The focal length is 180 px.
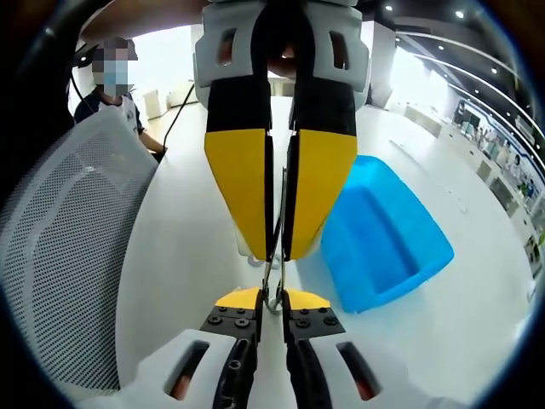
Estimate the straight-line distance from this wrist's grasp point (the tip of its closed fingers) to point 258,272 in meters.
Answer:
0.033

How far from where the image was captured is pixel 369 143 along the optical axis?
373 millimetres

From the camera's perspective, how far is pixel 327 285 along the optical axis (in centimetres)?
14.5

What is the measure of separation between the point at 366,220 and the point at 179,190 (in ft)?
0.817

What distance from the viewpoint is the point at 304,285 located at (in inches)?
5.69

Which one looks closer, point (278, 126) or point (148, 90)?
point (278, 126)

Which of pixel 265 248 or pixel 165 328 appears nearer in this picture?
pixel 265 248

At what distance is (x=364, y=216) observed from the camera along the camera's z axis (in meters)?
0.201

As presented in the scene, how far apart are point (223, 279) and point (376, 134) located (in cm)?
53.3

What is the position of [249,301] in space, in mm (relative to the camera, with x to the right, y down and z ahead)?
(-13, 50, 87)

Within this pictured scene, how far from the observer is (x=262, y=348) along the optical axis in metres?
0.105

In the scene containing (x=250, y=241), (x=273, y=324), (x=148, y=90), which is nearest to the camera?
(x=250, y=241)

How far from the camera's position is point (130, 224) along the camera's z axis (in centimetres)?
19.9

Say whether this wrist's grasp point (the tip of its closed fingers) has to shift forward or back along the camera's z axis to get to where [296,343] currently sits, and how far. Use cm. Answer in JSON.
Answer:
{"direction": "back", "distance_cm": 7.1}

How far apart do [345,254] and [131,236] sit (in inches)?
9.05

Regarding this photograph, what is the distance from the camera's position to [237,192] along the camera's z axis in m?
0.058

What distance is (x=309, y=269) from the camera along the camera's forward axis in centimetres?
15.6

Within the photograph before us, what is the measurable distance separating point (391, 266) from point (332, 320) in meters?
0.128

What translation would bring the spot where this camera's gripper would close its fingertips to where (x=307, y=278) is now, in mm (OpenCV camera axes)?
(26, 1, 24)

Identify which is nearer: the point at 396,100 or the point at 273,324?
the point at 273,324

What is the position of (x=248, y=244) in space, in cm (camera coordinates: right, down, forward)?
(-0.9, 1.3, 6.4)

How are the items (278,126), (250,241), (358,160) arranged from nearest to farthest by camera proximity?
1. (250,241)
2. (358,160)
3. (278,126)

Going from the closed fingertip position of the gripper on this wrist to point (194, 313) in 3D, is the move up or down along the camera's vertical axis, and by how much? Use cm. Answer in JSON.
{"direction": "down", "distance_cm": 2.5}

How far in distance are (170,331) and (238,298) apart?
0.086 metres

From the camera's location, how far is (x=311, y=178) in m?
0.058

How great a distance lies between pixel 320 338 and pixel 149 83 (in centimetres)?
479.5

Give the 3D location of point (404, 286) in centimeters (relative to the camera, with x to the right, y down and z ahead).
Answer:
(8.7, 5.2, 8.8)
